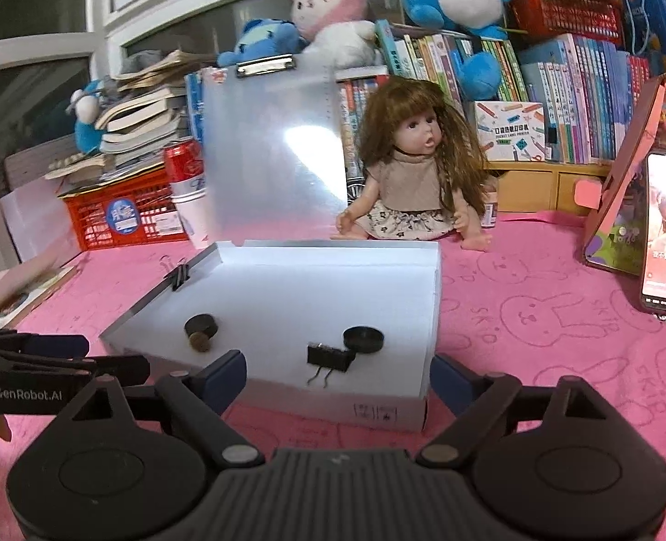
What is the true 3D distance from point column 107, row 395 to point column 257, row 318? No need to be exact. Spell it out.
Twenty-seven centimetres.
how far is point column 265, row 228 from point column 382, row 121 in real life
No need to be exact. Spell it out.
Twenty-four centimetres.
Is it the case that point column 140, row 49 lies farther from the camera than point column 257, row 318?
Yes.
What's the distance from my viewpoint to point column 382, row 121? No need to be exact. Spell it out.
Forty centimetres.
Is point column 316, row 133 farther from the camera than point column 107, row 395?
Yes.
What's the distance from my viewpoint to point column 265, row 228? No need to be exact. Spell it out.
Fifty-two centimetres.
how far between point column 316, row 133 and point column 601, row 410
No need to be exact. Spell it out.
Fifty-one centimetres.
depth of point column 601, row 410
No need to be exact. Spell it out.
Six centimetres.
